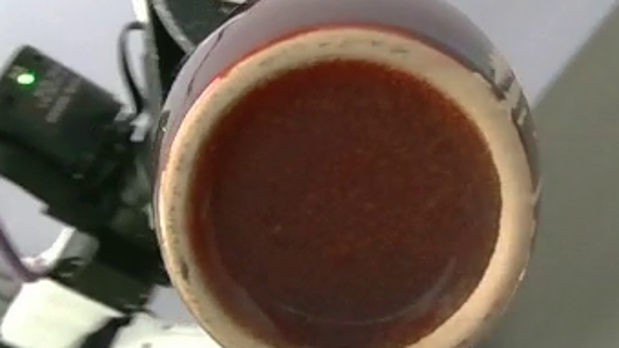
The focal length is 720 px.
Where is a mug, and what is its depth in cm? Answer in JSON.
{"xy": [345, 183], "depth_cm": 8.5}
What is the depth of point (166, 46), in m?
0.27
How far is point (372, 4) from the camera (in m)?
0.08
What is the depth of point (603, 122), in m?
0.64
